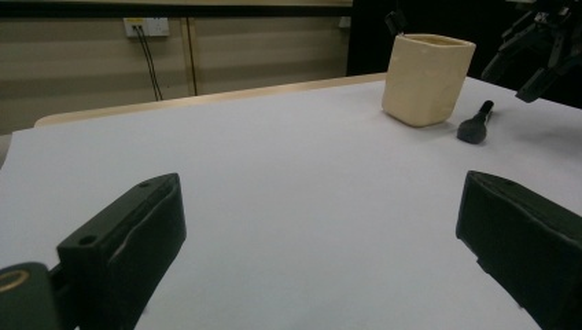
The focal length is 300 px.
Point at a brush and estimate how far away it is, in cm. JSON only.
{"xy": [475, 125], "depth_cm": 37.7}
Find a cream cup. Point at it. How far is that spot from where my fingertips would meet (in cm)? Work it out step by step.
Where the fingertips would meet: pixel (316, 185), depth ≈ 11.4 cm
Cream cup: pixel (427, 79), depth ≈ 37.1 cm
Ahead = object depth - fingertip depth = 37.1 - 11.4 = 25.7 cm
Right of the fingertips ≈ 16.1 cm
Down from the fingertips ≈ -11.5 cm
Straight-line distance = sqrt(ahead^2 + right^2 + down^2) = sqrt(25.7^2 + 16.1^2 + (-11.5)^2) = 32.4 cm
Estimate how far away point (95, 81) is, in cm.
125.6
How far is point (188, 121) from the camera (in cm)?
39.0
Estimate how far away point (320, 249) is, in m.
0.22
